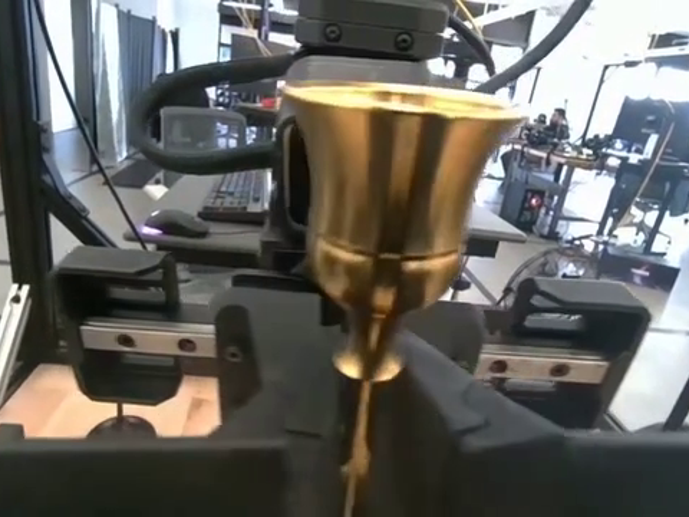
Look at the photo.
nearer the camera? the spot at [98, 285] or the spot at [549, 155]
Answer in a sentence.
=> The spot at [98, 285] is closer to the camera.
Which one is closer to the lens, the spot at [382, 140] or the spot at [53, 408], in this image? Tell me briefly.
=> The spot at [382, 140], I think.
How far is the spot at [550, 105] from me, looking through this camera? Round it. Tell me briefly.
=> 4.9 m.
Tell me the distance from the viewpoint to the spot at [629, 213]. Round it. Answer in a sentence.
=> The depth is 4.6 m.
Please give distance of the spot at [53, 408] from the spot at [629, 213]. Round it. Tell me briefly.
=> Estimated: 5.2 m.
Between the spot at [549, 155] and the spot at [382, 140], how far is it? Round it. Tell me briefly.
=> approx 5.3 m
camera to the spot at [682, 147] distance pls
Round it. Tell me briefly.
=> Around 4.5 m.
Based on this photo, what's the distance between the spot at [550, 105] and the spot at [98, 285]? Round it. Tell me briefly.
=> Looks like 5.5 m.
